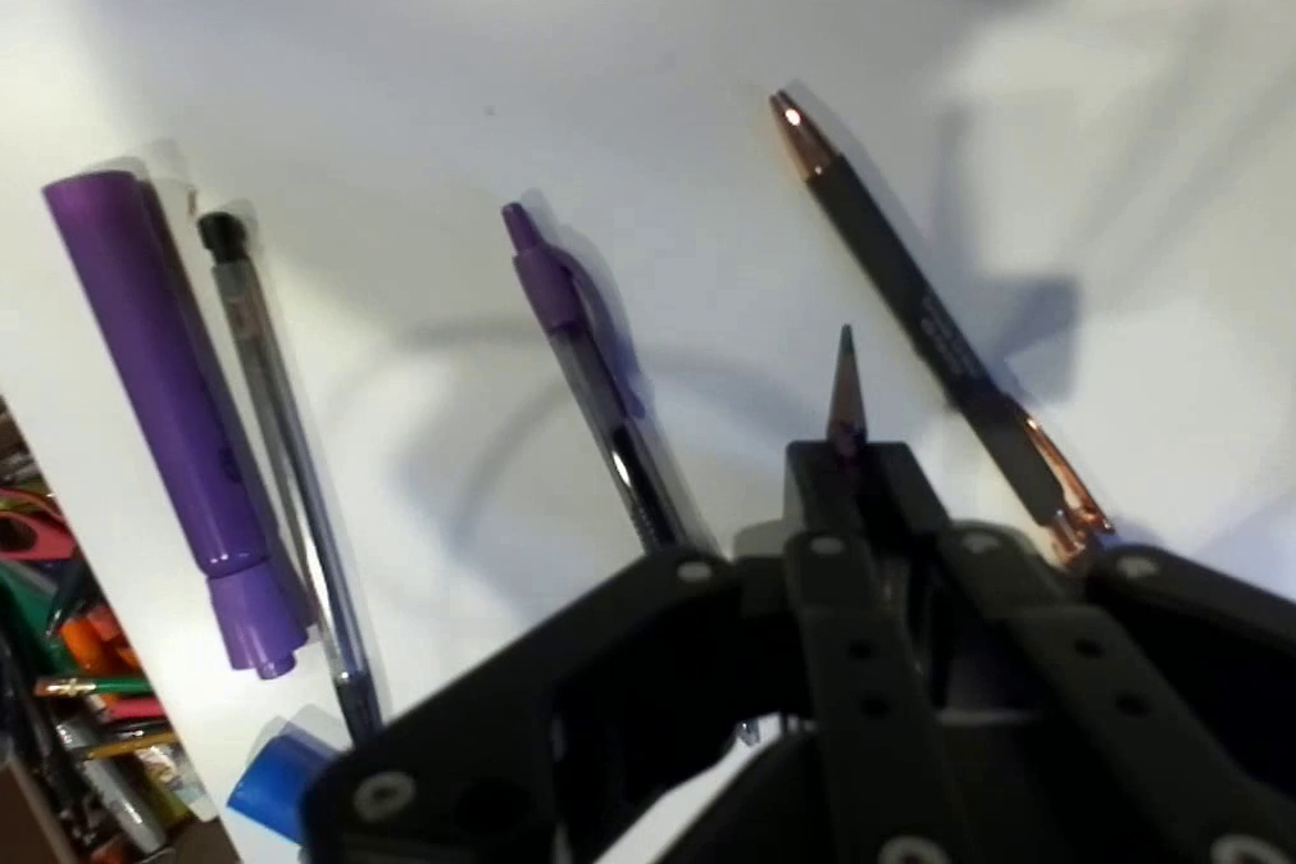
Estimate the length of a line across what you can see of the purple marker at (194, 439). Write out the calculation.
Physical span ≈ 12.0 cm
Opposite edges: (88, 173), (287, 670)
Span in pixels = √((287 − 88)² + (670 − 173)²) = 535 px
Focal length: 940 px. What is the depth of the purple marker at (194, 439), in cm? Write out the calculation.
Depth = focal length × physical span / span in pixels = 940 × 12.0 / 535 = 21.1 cm
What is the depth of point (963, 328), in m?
0.221
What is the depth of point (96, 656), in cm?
48.5
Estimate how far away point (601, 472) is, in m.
0.228
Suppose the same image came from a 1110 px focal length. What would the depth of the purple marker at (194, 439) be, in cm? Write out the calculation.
Depth = focal length × physical span / span in pixels = 1110 × 12.0 / 535 = 24.9 cm
